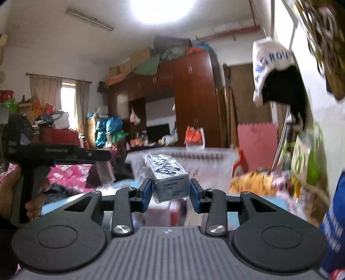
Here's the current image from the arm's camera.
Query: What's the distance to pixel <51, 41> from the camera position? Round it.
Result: Approximately 2.3 m
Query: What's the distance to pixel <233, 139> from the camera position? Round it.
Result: Approximately 2.7 m
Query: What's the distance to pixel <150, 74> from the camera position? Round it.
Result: Approximately 3.0 m
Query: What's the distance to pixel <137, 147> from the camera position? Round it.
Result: Approximately 3.4 m
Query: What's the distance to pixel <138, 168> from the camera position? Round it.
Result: Approximately 0.4 m
